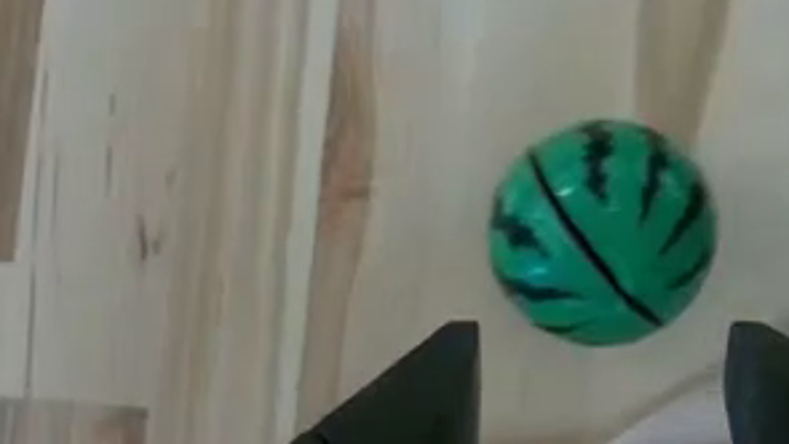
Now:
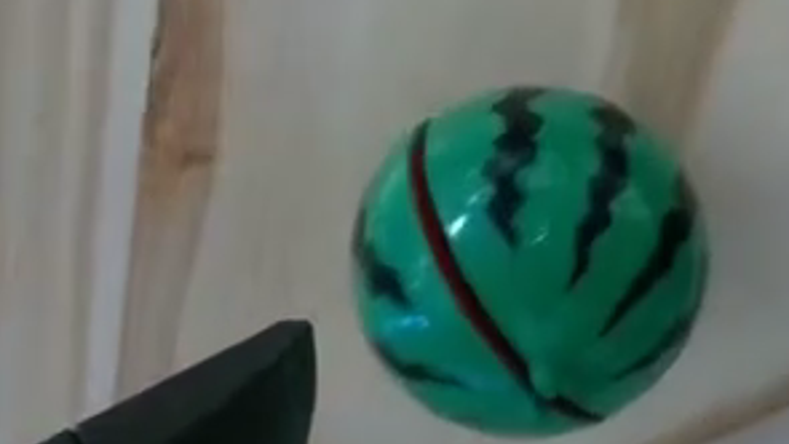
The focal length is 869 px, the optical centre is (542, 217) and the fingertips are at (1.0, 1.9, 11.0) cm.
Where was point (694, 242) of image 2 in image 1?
[710, 204]
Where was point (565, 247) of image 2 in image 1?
[635, 204]
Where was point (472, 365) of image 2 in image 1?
[582, 281]
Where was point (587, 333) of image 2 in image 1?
[651, 253]
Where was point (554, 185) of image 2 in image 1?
[624, 170]
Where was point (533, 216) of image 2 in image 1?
[614, 186]
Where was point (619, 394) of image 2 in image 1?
[673, 302]
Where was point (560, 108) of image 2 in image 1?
[620, 128]
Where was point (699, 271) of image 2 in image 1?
[714, 224]
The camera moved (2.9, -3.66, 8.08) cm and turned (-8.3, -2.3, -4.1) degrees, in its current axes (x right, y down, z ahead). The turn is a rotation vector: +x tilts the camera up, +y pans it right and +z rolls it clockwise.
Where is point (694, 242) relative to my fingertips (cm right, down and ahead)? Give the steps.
Same point in image 1: (710, 204)
Lens distortion: small
Without the rotation = (710, 204) rotated by (8.3, 2.3, 4.1) degrees = (754, 90)
Shift in y = 90 - 242 = -152 px
Pixels from centre = 90 - 217 = -127 px
Depth = (focal length * move down - pixels from centre * move ahead) / shift = (869 * (-3.66) - (-127) * 8.08) / (-152) = (-3180.54 - (-1026.16)) / (-152) = -2154.38 / (-152) = 14.2 cm
Right of the camera = (x - centre x) * depth / focal length = (694 - 542) * 14.2 / 869 = 2.5 cm
Down from the camera = (y - centre y) * depth / focal length = (242 - 217) * 14.2 / 869 = 0.4 cm
From the fingertips = (right, down, depth) - fingertips = (2.5, 0.4, 14.2) - (1.0, 1.9, 11.0) = (1.5, -1.5, 3.2) cm
Between the fingers? no
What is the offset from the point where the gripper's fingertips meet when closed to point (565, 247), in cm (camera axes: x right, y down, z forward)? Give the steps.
Same point in image 1: (635, 204)
Lens distortion: small
Without the rotation = (635, 204) rotated by (8.3, 2.3, 4.1) degrees = (677, 85)
Shift in y = 85 - 247 = -162 px
Pixels from centre = 85 - 217 = -132 px
Depth = (focal length * move down - pixels from centre * move ahead) / shift = (869 * (-3.66) - (-132) * 8.08) / (-162) = (-3180.54 - (-1066.56)) / (-162) = -2113.98 / (-162) = 13.0 cm
Right of the camera = (x - centre x) * depth / focal length = (565 - 542) * 13.0 / 869 = 0.3 cm
Down from the camera = (y - centre y) * depth / focal length = (247 - 217) * 13.0 / 869 = 0.4 cm
From the fingertips = (right, down, depth) - fingertips = (0.3, 0.4, 13.0) - (1.0, 1.9, 11.0) = (-0.7, -1.5, 2.0) cm
Between the fingers? no
